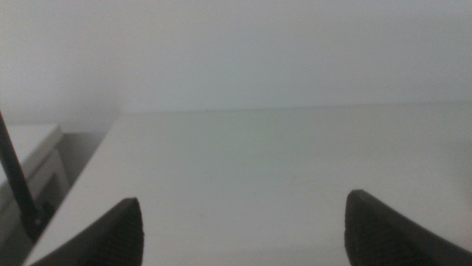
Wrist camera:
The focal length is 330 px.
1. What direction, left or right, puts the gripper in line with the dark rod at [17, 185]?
left
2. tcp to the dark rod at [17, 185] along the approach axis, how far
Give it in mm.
approximately 276mm
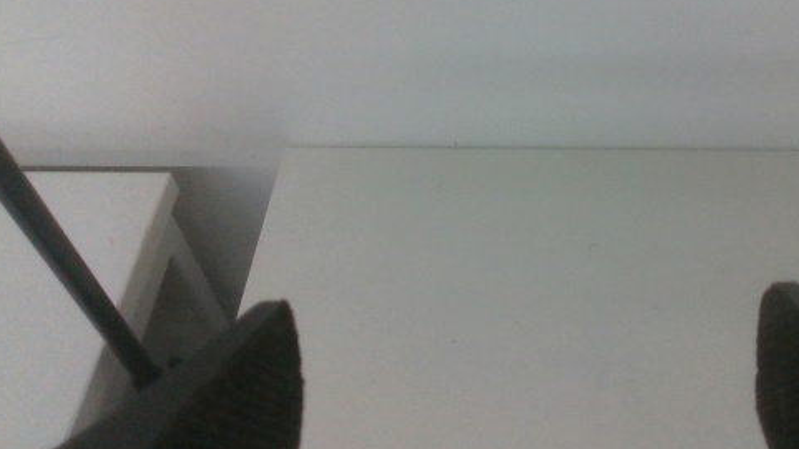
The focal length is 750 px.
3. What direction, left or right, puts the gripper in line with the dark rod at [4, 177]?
left
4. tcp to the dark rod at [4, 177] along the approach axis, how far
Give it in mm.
approximately 294mm
